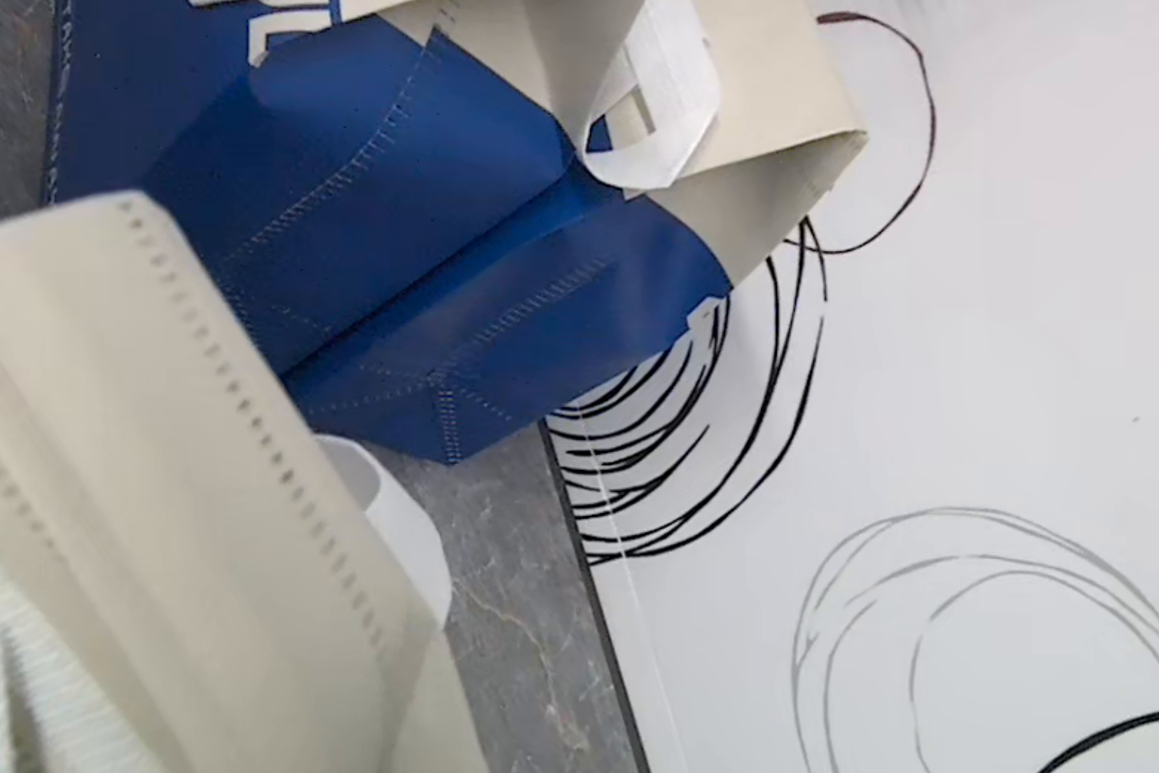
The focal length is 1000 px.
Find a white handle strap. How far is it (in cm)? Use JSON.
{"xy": [661, 66], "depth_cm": 34.8}
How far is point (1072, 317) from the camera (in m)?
0.476
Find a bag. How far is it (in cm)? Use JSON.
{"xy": [553, 302], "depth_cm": 41.3}
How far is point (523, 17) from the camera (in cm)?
30.7
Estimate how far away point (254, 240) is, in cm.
35.4
